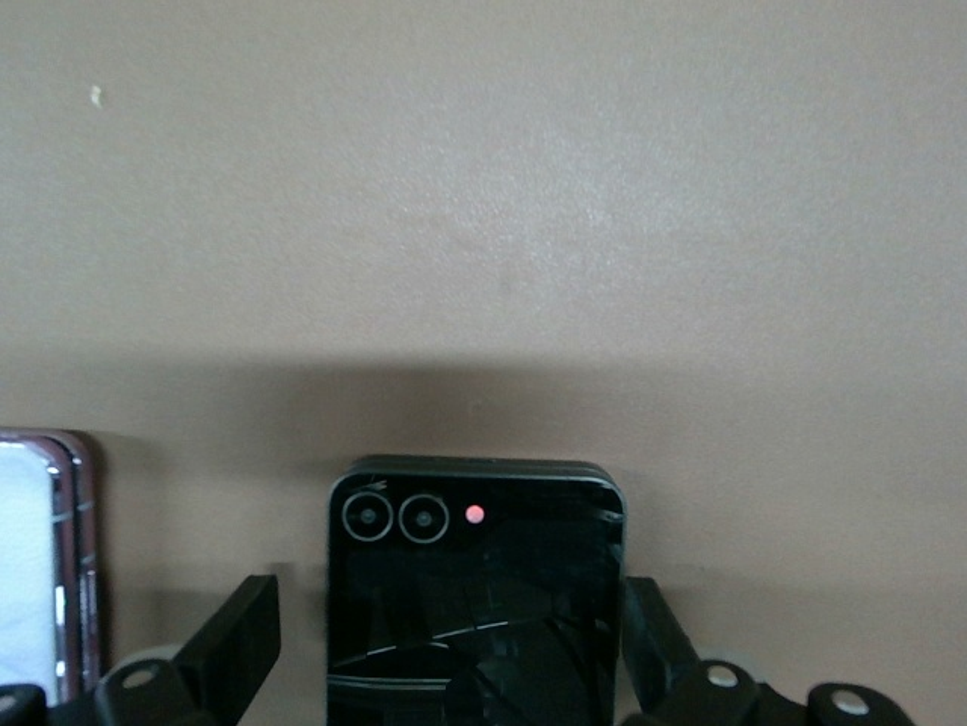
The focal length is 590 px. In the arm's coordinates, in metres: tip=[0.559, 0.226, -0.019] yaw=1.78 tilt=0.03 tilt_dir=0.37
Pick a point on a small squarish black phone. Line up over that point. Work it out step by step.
Small squarish black phone: at (476, 590)
Where the gripper would land: (451, 591)
Offset right in the image ≈ 0.008 m
Offset up in the image ≈ 0.012 m
Image right, in the arm's axes = (cos(yaw), sin(yaw)) = (cos(1.78), sin(1.78)) = (-0.208, 0.978)
Image up, in the arm's axes = (-sin(yaw), cos(yaw)) = (-0.978, -0.208)
Move = offset right · image right + offset up · image up = 0.008 · (-0.208, 0.978) + 0.012 · (-0.978, -0.208) = (-0.013, 0.005) m
New position = tip + move = (0.559, 0.226) + (-0.013, 0.005) = (0.546, 0.231) m
Distance to move = √((-0.013)² + 0.005²) = 0.014 m
Lined up to begin with (within 0.02 m)? 0.014 < 0.02, so yes
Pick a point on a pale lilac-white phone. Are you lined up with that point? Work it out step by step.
Pale lilac-white phone: at (38, 560)
Where the gripper would land: (451, 591)
Offset right in the image ≈ -0.094 m
Offset up in the image ≈ 0.023 m
Image right, in the arm's axes = (cos(yaw), sin(yaw)) = (cos(1.78), sin(1.78)) = (-0.208, 0.978)
Image up, in the arm's axes = (-sin(yaw), cos(yaw)) = (-0.978, -0.208)
Move = offset right · image right + offset up · image up = -0.094 · (-0.208, 0.978) + 0.023 · (-0.978, -0.208) = (-0.003, -0.097) m
New position = tip + move = (0.559, 0.226) + (-0.003, -0.097) = (0.556, 0.129) m
Distance to move = √((-0.003)² + (-0.097)²) = 0.097 m
Lined up (within 0.02 m)? 0.097 ≥ 0.02, so no
